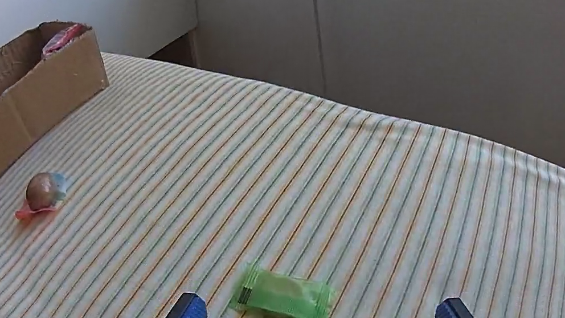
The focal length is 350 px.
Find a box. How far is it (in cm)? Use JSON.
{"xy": [30, 103], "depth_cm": 20.9}
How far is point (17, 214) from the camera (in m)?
0.18
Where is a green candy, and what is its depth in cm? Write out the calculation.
Location: (281, 295)
Edge pixels: (238, 281), (330, 312)
Span in pixels = sqrt((330 - 238)**2 + (312 - 281)**2) = 97 px
Actual span ~ 4.7 cm
Depth = focal length * actual span / span in pixels = 350 * 4.7 / 97 = 17.0 cm
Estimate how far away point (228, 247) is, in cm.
18.1
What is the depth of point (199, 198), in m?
0.20
